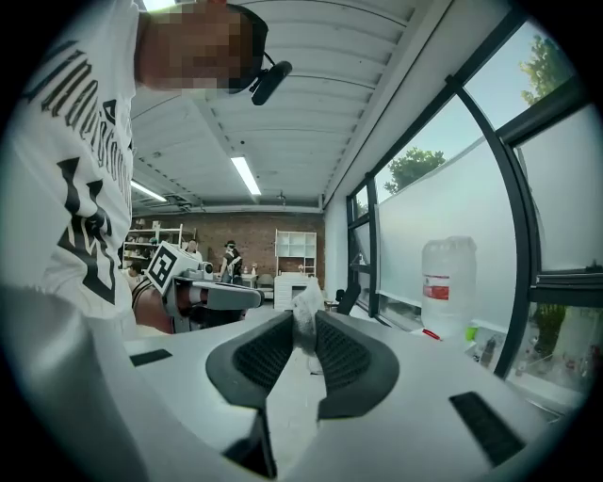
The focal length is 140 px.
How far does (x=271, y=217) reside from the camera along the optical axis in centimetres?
379.5

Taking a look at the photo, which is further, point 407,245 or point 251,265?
point 251,265

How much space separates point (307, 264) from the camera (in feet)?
11.863

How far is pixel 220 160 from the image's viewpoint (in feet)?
6.733

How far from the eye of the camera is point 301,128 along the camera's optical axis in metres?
1.568

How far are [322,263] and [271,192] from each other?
7.325ft

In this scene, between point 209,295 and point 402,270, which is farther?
point 402,270

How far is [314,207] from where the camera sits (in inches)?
145.94

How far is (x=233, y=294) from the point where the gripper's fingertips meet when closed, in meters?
0.118

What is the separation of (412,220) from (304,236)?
262.2 cm

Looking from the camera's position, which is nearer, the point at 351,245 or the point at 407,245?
the point at 407,245

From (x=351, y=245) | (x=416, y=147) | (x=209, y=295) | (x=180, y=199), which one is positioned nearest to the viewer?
(x=209, y=295)

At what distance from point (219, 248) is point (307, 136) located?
11.349ft

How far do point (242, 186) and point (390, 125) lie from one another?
2988 millimetres

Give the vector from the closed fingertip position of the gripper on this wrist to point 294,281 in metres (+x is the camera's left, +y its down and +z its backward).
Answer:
(0.211, 0.914, -3.175)

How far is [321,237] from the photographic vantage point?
3.767 meters

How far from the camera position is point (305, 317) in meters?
0.102

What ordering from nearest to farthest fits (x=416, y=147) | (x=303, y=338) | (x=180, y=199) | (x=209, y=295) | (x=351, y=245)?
(x=303, y=338)
(x=209, y=295)
(x=416, y=147)
(x=351, y=245)
(x=180, y=199)

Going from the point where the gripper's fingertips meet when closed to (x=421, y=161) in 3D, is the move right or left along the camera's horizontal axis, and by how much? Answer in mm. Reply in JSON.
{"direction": "right", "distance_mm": 1195}

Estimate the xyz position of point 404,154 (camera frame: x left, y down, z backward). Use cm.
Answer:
(-117.8, -101.0, -129.9)

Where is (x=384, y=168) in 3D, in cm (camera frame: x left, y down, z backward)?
(-115.1, -102.6, -172.7)

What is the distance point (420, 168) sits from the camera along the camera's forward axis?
1.103m

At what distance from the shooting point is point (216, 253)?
11.673ft

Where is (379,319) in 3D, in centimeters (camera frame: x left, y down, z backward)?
(-103.6, 107.8, -167.0)

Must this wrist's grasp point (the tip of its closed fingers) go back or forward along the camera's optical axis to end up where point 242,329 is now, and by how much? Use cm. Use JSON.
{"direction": "back", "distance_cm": 4.0}

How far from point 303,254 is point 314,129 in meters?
2.720

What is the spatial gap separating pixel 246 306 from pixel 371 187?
2.338m
